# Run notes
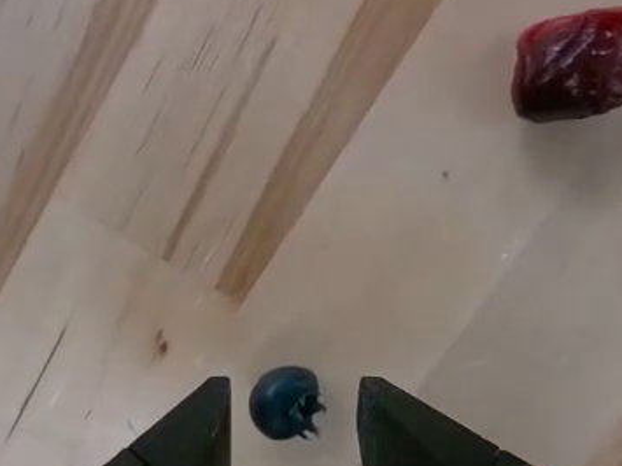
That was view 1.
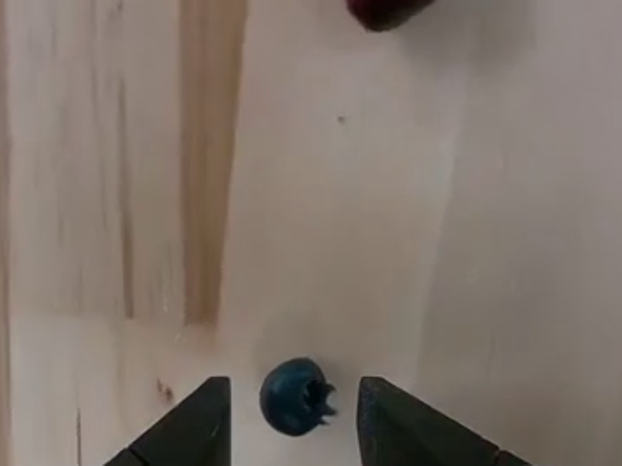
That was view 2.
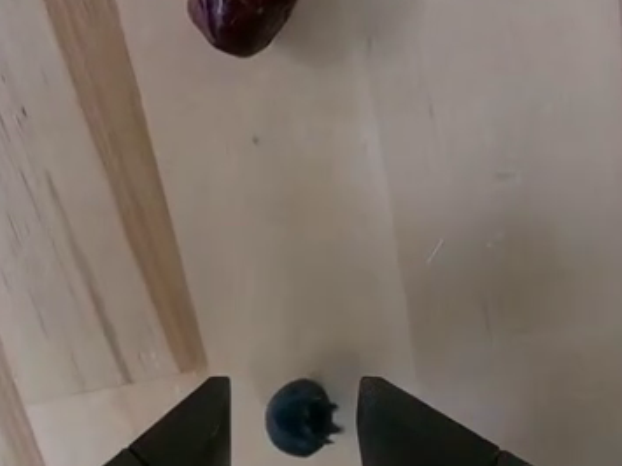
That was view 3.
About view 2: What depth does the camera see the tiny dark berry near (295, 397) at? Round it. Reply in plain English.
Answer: The z-distance from the camera to the tiny dark berry near (295, 397) is 12 cm.
